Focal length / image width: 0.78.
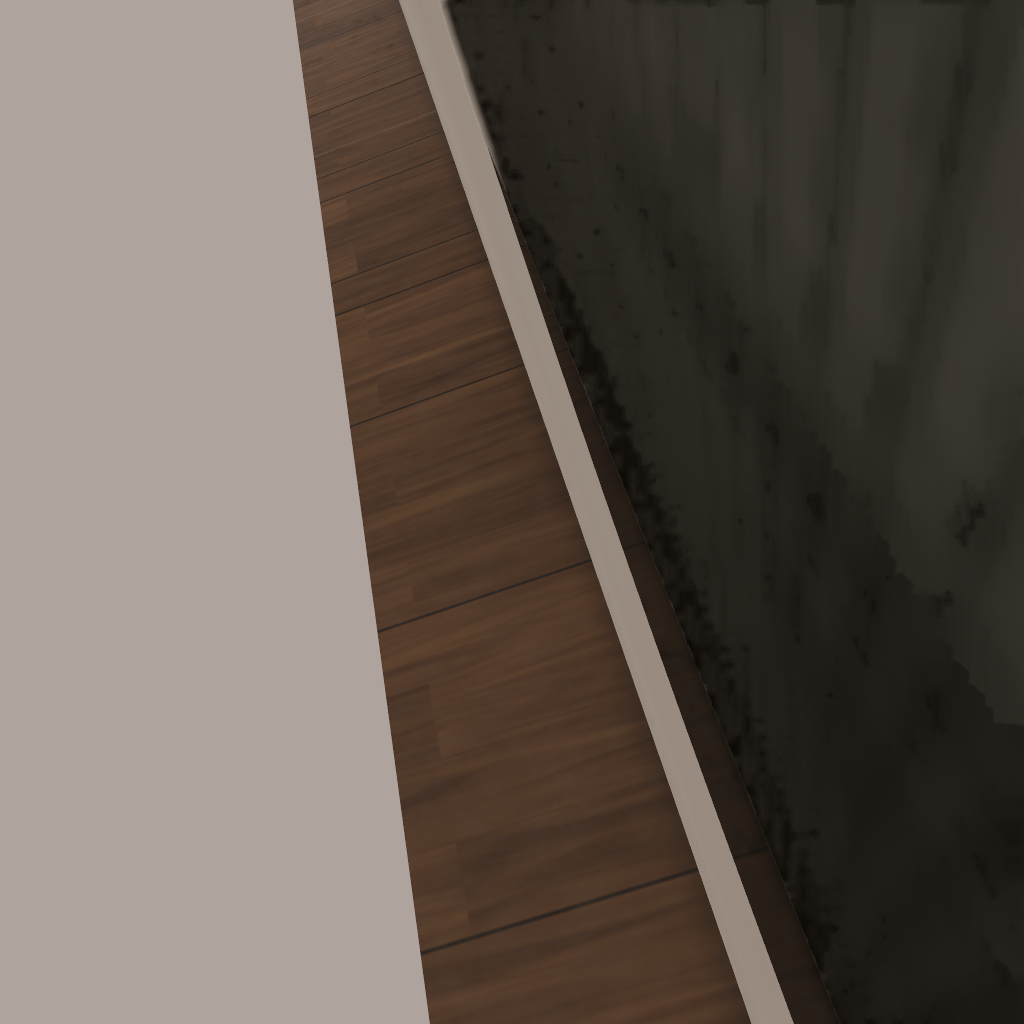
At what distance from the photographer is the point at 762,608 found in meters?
0.56

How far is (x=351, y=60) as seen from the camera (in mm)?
2778

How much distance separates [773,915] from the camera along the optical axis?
1.03m

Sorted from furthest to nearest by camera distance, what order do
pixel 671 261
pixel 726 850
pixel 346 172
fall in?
1. pixel 346 172
2. pixel 671 261
3. pixel 726 850

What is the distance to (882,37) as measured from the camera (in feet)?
0.60

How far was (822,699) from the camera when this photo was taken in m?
0.47

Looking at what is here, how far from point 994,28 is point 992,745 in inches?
8.09

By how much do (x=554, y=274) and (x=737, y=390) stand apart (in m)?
1.04

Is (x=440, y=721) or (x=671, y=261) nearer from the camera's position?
(x=671, y=261)

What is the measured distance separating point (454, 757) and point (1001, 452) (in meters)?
1.16

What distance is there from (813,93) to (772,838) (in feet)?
3.20

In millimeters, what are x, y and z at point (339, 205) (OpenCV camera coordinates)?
(-484, -860, 2268)

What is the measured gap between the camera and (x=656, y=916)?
1068 millimetres

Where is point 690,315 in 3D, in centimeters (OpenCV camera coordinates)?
(10.4, -11.5, 47.1)

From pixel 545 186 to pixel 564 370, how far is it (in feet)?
2.13

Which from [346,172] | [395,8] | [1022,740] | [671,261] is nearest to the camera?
[1022,740]

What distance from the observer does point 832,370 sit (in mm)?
282

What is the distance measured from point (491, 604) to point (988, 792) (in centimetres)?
115.1

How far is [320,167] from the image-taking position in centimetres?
241.6

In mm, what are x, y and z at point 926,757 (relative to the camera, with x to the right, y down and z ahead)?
(166, 98, 323)

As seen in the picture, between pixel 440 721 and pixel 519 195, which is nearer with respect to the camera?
pixel 440 721

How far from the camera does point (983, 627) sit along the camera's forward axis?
234mm

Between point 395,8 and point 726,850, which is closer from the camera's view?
point 726,850
